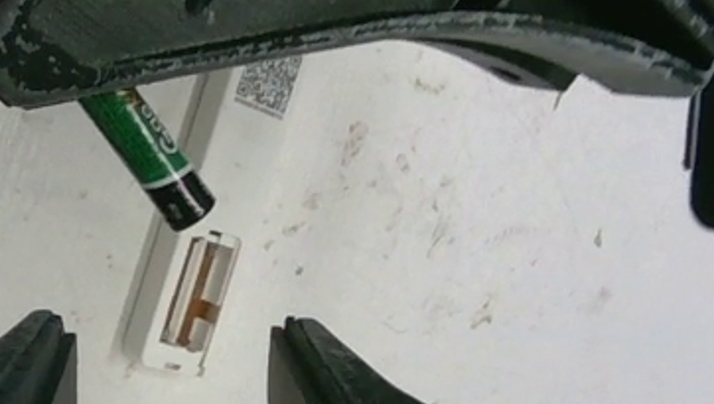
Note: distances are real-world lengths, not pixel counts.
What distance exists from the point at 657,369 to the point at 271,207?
0.325m

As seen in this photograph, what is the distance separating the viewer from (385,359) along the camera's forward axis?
0.446m

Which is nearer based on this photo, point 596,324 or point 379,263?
point 379,263

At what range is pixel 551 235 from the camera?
51.0cm

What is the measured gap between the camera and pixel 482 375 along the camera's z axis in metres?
0.493

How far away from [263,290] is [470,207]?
13.1cm

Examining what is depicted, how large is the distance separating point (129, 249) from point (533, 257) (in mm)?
247

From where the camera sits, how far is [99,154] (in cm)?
33.3

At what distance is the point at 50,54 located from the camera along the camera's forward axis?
0.130 metres

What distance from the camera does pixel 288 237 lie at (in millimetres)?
397

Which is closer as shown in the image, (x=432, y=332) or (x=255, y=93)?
(x=255, y=93)

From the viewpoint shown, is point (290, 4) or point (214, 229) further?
point (214, 229)

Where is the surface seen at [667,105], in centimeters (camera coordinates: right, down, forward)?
(18.1, -5.7, 55.8)

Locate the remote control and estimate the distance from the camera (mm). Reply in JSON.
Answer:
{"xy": [162, 322], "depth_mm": 356}

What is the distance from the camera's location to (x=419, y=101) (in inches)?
17.14

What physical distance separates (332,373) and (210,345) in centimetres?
26.4

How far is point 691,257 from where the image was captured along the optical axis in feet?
1.958

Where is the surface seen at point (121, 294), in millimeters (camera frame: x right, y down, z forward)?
(-98, 39, 347)
